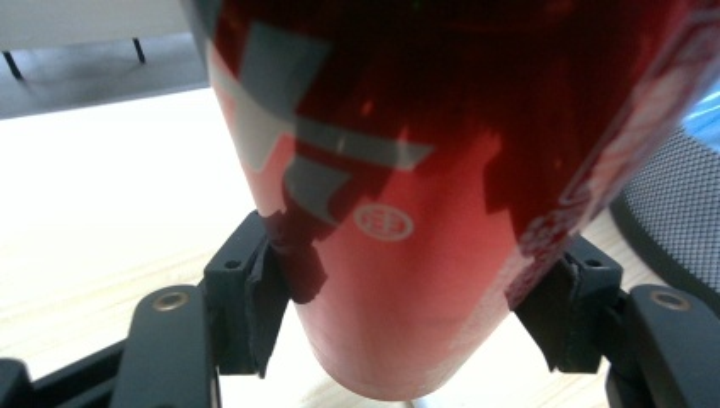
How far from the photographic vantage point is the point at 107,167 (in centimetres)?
24.9

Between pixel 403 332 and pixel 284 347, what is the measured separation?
0.132 m

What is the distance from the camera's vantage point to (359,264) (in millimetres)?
54

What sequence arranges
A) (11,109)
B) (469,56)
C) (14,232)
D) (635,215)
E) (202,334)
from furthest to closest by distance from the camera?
(11,109) → (635,215) → (14,232) → (202,334) → (469,56)

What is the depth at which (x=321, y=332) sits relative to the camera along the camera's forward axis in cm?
8.1

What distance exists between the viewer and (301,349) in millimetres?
183

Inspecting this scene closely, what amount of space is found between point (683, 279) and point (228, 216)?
0.289 m

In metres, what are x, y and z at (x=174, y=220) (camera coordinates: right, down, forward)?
(-0.115, 0.010, 0.226)

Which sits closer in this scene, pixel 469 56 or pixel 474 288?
pixel 469 56

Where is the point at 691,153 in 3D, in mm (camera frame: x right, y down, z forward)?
(203, -31, 224)

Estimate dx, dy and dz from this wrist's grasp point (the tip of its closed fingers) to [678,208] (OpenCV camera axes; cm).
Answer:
(19.2, -0.5, 11.8)

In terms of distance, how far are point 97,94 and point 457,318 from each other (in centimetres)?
166.6

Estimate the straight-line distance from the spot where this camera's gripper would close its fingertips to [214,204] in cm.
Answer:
16.2

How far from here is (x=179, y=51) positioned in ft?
5.290

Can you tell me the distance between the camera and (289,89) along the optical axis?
0.123 ft

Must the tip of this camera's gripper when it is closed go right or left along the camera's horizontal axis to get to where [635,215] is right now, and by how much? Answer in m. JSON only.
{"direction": "right", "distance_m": 0.184}

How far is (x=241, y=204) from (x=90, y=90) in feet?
4.936

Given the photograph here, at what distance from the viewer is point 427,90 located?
3.4 centimetres

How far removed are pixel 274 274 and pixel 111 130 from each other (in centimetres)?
26.6

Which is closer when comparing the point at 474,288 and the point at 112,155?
the point at 474,288

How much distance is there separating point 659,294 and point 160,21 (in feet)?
4.771

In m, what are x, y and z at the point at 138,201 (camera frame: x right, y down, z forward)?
(-0.141, -0.002, 0.233)

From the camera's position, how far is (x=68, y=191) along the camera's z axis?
0.759 ft

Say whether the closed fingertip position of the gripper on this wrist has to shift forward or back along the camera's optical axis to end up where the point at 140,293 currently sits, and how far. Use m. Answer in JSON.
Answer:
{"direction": "forward", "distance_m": 0.078}

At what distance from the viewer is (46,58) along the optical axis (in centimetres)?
146.6

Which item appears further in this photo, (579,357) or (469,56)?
(579,357)

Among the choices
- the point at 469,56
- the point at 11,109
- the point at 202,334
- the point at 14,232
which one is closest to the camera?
the point at 469,56
